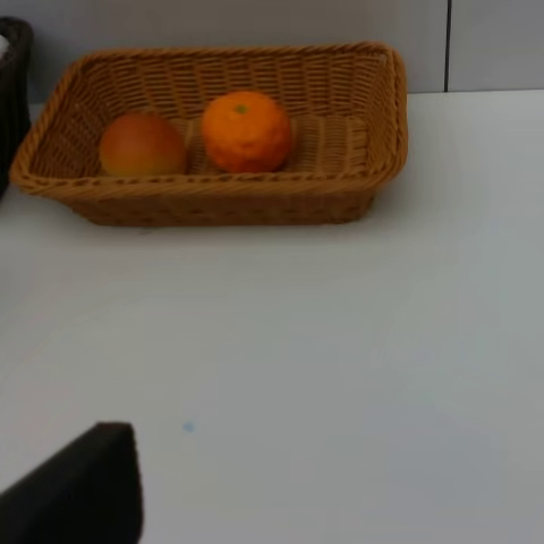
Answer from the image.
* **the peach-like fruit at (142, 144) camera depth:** 0.551 m
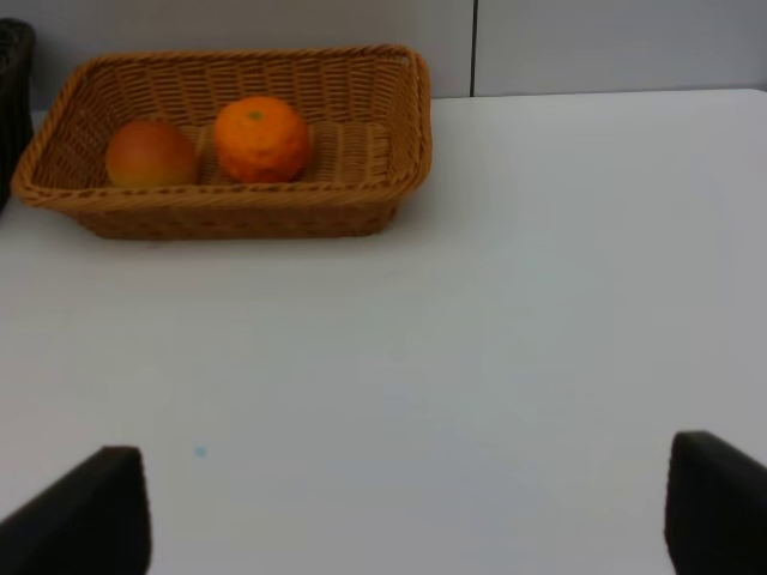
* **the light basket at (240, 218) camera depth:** 0.534 m
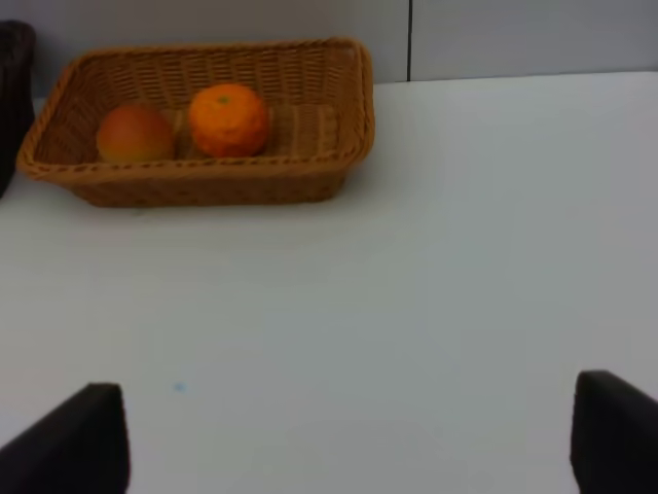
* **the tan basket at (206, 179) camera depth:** 0.515 m
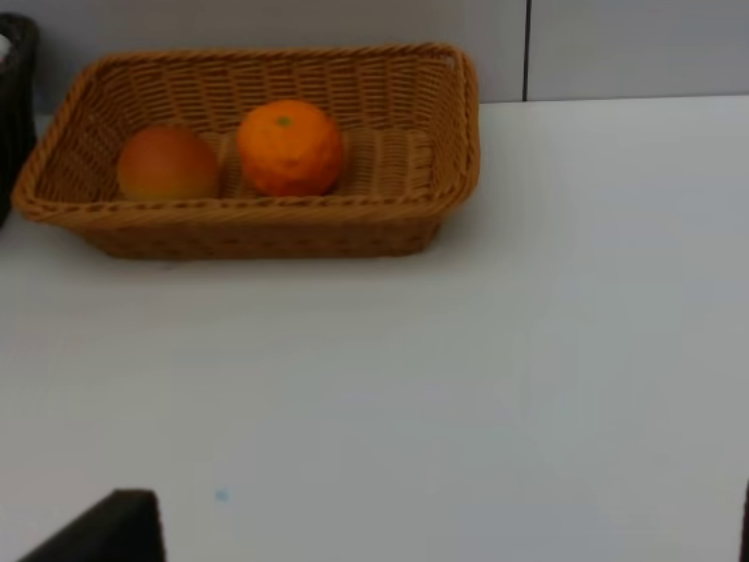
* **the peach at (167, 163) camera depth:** 0.551 m
